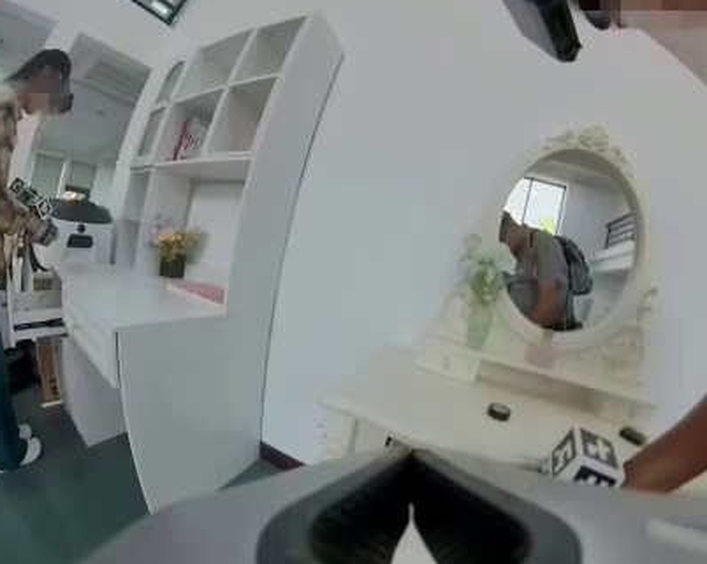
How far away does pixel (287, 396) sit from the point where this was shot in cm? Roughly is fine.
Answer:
94cm.
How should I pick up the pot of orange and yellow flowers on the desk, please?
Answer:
Please grip the dark pot gently but firmly and keep it upright, without squeezing the flowers.
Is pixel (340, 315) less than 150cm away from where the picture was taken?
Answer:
Yes.
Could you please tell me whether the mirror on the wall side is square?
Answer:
No, the mirror is oval.
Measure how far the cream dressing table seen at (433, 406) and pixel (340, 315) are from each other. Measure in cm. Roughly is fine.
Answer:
44cm.
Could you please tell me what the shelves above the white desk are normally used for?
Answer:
Storing books and displaying items.
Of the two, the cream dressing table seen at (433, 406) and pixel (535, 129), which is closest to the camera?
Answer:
The cream dressing table seen at (433, 406).
